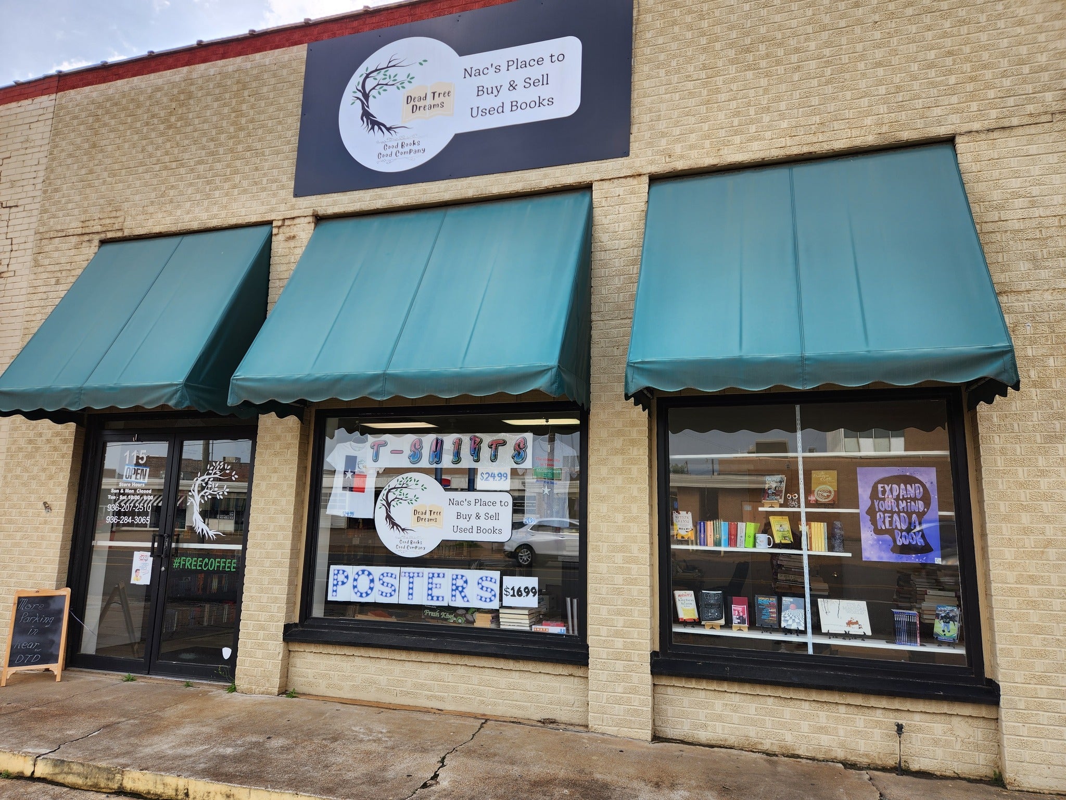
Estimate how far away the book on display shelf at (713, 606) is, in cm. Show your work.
Edge pixels: (712, 590), (712, 622)
Actual span ≈ 25.2 cm
Apparent span = 622 - 590 = 32 px
Focal length ≈ 670 px
Depth = focal length * actual span / apparent span = 670 * 25.2 / 32 = 527.6 cm
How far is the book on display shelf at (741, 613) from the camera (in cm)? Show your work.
Edge pixels: (740, 596), (741, 630)
Actual span ≈ 27.2 cm
Apparent span = sqrt((741 - 740)^2 + (630 - 596)^2) = 34 px
Depth = focal length * actual span / apparent span = 670 * 27.2 / 34 = 536.0 cm
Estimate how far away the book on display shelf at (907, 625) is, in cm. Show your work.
Edge pixels: (906, 610), (906, 645)
Actual span ≈ 26.0 cm
Apparent span = 645 - 610 = 35 px
Depth = focal length * actual span / apparent span = 670 * 26.0 / 35 = 497.7 cm
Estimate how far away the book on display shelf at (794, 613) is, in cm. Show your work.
Edge pixels: (792, 596), (792, 630)
Actual span ≈ 26.4 cm
Apparent span = 630 - 596 = 34 px
Depth = focal length * actual span / apparent span = 670 * 26.4 / 34 = 520.2 cm
